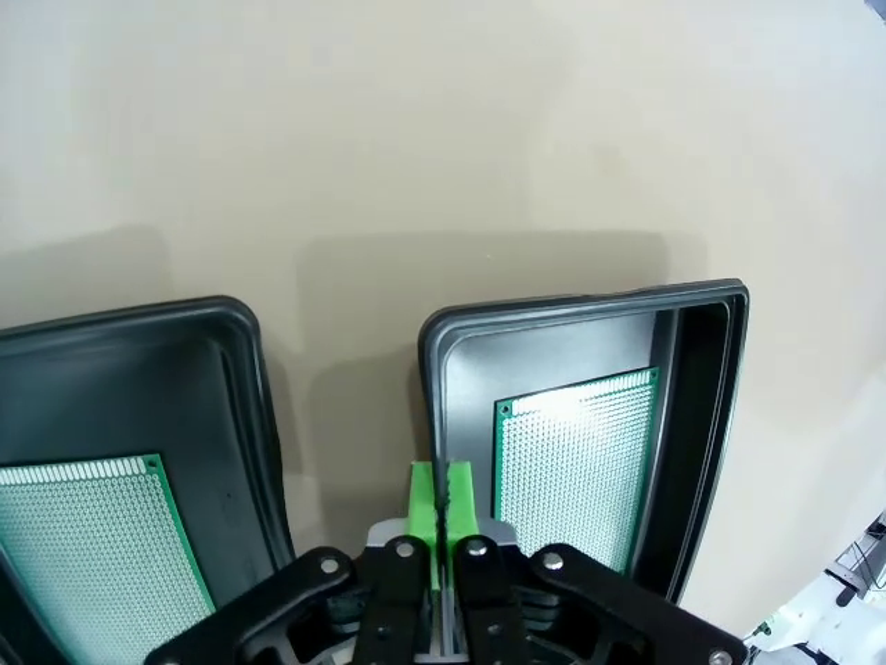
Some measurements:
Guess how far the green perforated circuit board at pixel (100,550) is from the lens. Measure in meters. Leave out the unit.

0.134

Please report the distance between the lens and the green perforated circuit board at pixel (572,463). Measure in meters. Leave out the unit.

0.176

